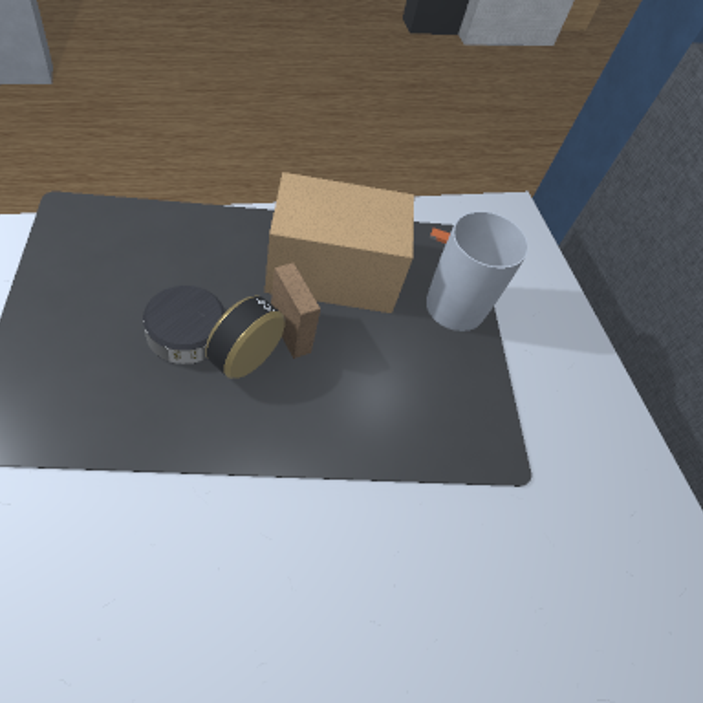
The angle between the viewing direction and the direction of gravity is 35 deg.
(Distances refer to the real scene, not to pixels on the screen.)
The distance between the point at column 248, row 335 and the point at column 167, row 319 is 105 mm.
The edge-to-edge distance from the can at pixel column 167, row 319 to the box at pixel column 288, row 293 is 54 mm.
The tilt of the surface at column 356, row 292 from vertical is 0 deg.
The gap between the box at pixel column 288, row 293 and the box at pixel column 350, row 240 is 18 mm.
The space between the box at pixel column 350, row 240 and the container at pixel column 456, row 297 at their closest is 37 mm.
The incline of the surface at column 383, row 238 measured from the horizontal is 0 deg.
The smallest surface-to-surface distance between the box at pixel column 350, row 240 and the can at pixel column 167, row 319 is 63 mm.
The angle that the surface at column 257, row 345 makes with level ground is 90 deg.
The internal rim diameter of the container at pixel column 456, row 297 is 78 mm.
